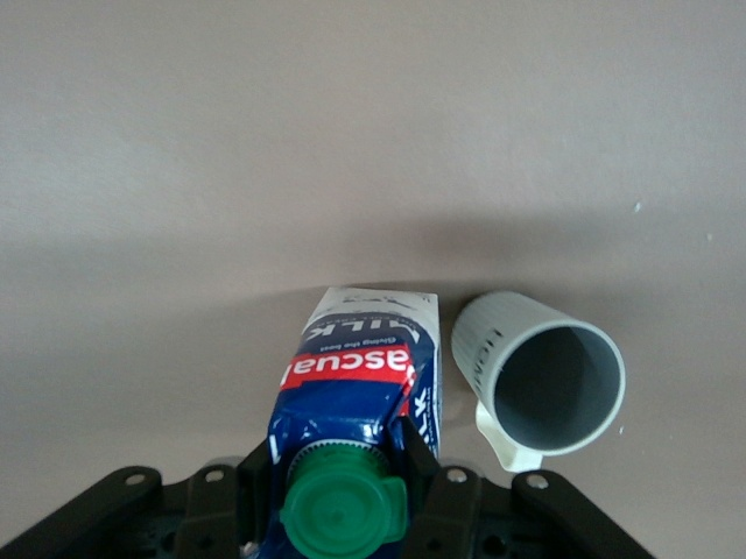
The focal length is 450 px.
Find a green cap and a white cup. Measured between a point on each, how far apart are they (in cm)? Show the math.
Green cap: at (345, 509), depth ≈ 12.0 cm
White cup: at (504, 337), depth ≈ 26.1 cm
Difference across the image ≈ 8.7 cm
Depth difference = 26.1 − 12.0 = 14.1 cm
Distance = √(difference across the image² + depth difference²) = √(8.7² + 14.1²) = 16.6 cm
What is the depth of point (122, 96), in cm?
29.5
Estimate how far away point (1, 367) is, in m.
0.321
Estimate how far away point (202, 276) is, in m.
0.322
